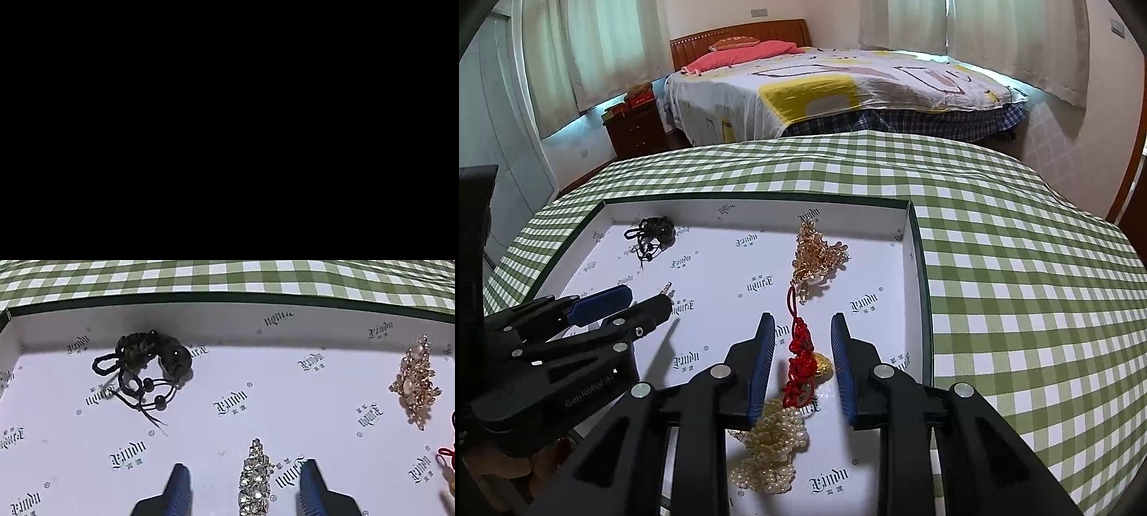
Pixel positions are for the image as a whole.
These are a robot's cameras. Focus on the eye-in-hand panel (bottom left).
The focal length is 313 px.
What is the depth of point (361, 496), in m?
0.14
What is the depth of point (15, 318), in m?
0.16
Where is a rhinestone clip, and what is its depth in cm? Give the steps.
Pixel: (255, 490)
Endpoints: (238, 489), (270, 492)
Span in the image = sqrt((270 - 238)**2 + (492 - 489)**2) = 32 px
Actual span ~ 1.4 cm
Distance from the camera = focal length * actual span / span in the image = 313 * 1.4 / 32 = 13.7 cm
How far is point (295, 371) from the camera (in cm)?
18.3
